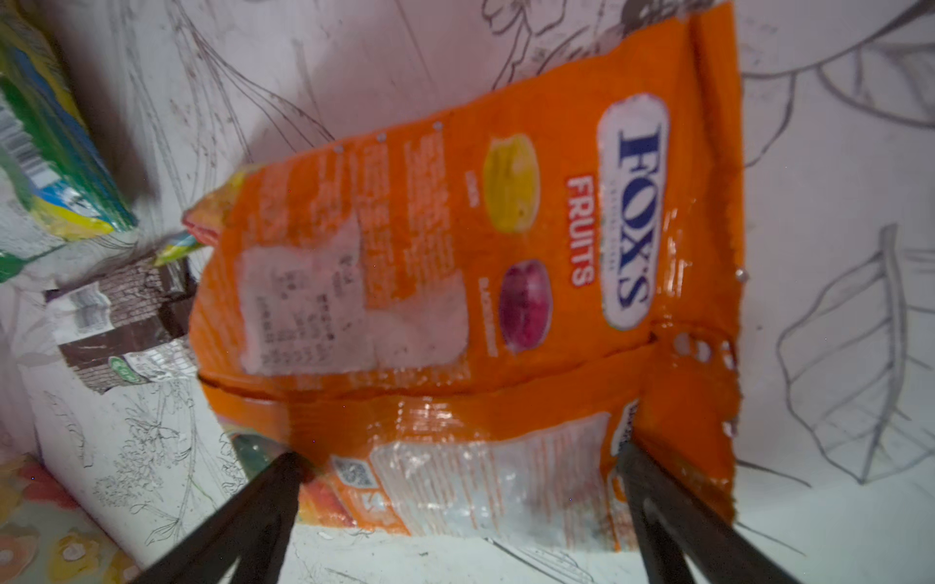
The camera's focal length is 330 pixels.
three-part end effector move to the orange packet at pixel <456, 254>: right: 1 millimetre; up: 62 millimetres; forward: 1 millimetre
